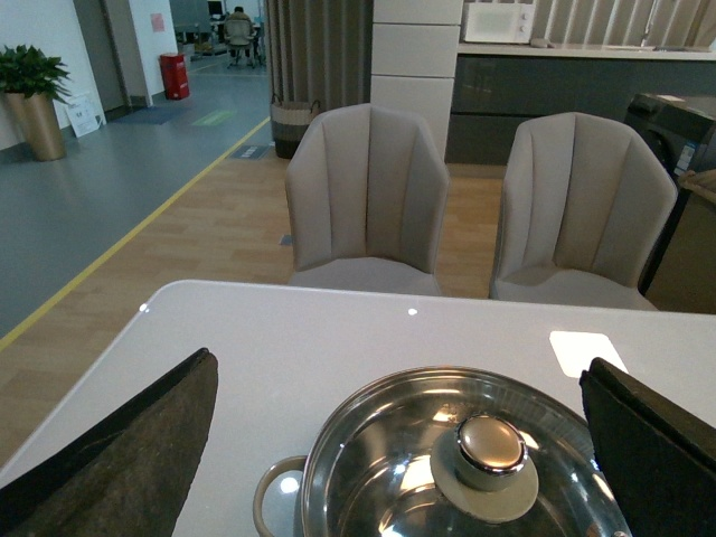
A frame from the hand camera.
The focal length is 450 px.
**Depth to the spot at pixel column 341, row 129, please. Report lengths in m. Use a full sentence.**
The range from the camera to the spot at pixel column 341, row 129 is 1.31 m.

**please estimate depth for the spot at pixel column 426, row 229
Report lengths in m. Use a full sentence.**
The depth of the spot at pixel column 426, row 229 is 1.34 m.

**Quick one: depth of the spot at pixel column 405, row 255 (m)? Use a full sentence.**
Along the camera's viewing axis, the spot at pixel column 405, row 255 is 1.44 m out.

**Check: the spot at pixel column 573, row 424 nearer than 0.3 m to camera? (yes/no)**
No

**The spot at pixel column 370, row 243 is how far from the camera (m)? Use a full sentence.**
The distance from the camera to the spot at pixel column 370, row 243 is 1.49 m.

**From this vantage point, how far off is the spot at pixel column 326, row 163 (m)? Use a full sentence.**
The photo places the spot at pixel column 326, row 163 at a depth of 1.34 m.

